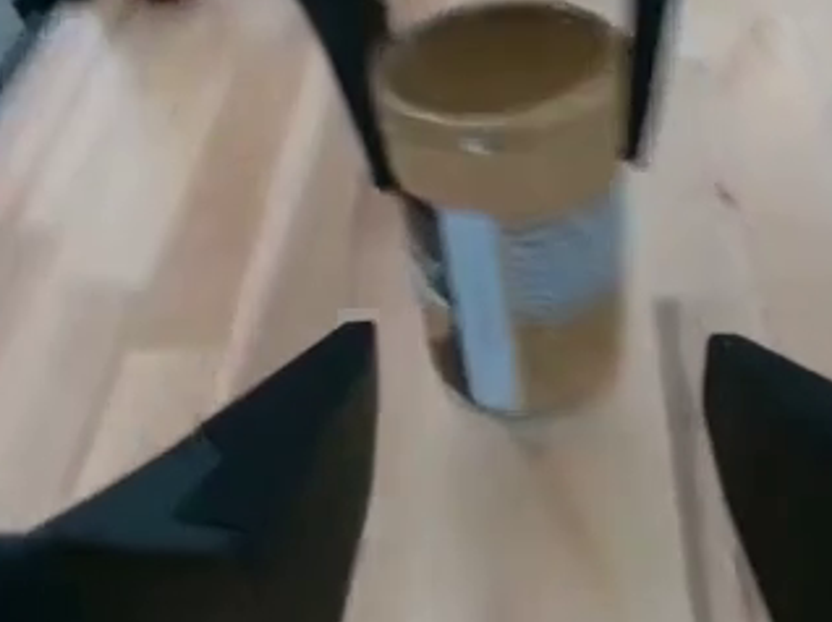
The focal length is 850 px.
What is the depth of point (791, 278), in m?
0.350
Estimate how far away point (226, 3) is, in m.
0.552
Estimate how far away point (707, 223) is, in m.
0.377
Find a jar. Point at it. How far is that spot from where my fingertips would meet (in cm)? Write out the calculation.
Where the fingertips would meet: pixel (551, 365), depth ≈ 10.9 cm
Jar: pixel (501, 79), depth ≈ 19.8 cm
Forward = object depth - fingertip depth = 19.8 - 10.9 = 8.9 cm
Right of the fingertips ≈ -0.3 cm
Down from the fingertips ≈ -5.1 cm
Distance = √(forward² + right² + down²) = √(8.9² + (-0.3)² + (-5.1)²) = 10.3 cm
